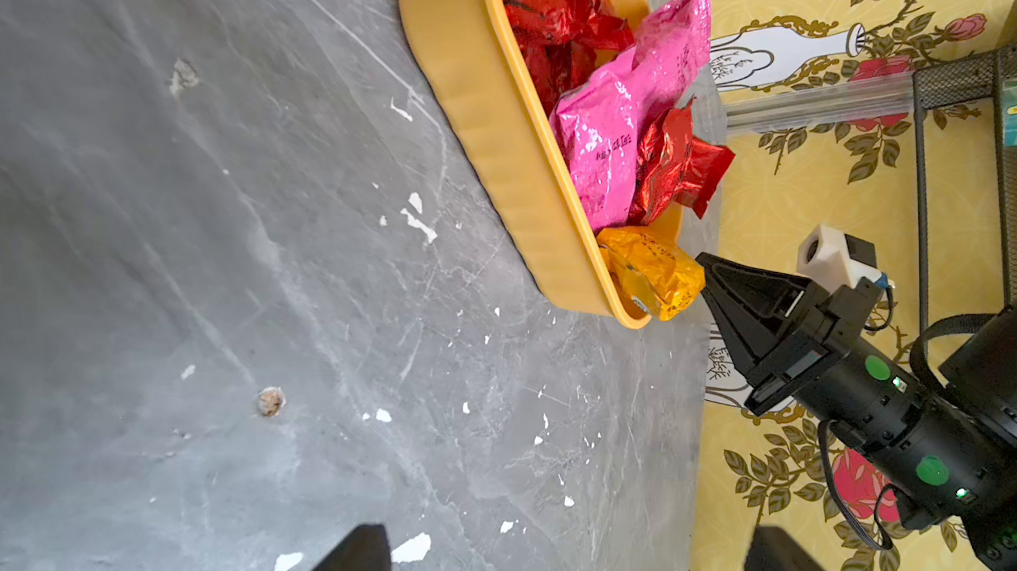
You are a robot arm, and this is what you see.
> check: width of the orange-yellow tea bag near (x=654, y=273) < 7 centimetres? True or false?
true
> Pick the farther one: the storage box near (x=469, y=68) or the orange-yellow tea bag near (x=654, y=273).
the orange-yellow tea bag
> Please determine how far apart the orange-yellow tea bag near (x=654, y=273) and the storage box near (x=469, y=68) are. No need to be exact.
~14 centimetres
